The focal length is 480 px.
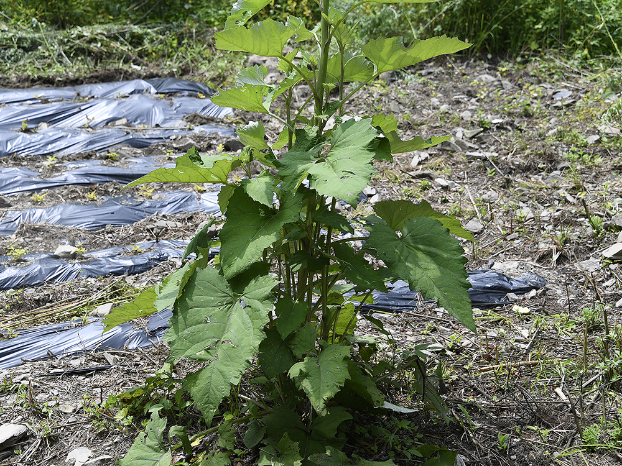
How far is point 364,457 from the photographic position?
1525 mm

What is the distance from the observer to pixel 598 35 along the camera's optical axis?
208 inches

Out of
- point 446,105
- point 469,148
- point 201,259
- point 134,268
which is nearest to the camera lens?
point 201,259

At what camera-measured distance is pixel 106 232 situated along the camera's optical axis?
315cm

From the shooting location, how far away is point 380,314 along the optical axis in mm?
2350

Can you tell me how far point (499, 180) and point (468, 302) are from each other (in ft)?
8.94

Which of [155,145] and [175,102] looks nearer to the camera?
[155,145]

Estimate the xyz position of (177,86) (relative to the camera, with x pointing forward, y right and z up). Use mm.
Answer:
(5457, -1501, 1648)

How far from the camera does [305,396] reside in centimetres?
147

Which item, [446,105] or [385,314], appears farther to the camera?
[446,105]

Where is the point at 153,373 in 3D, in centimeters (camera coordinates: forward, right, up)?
(191, -62, -56)

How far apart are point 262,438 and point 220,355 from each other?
0.48 meters

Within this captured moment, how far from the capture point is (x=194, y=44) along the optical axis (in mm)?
6618

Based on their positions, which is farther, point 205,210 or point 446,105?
point 446,105

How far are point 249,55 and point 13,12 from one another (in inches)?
148

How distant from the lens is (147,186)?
12.3 ft

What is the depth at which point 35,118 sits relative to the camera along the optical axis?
15.1ft

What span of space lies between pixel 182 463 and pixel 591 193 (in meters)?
3.07

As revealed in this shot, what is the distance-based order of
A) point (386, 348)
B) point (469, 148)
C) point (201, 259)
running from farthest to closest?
point (469, 148), point (386, 348), point (201, 259)

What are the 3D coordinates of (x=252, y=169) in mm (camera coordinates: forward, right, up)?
(3967, -476, 522)

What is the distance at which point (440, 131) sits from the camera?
4396 mm

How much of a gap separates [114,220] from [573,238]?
9.44 feet

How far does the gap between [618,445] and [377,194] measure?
7.44 ft
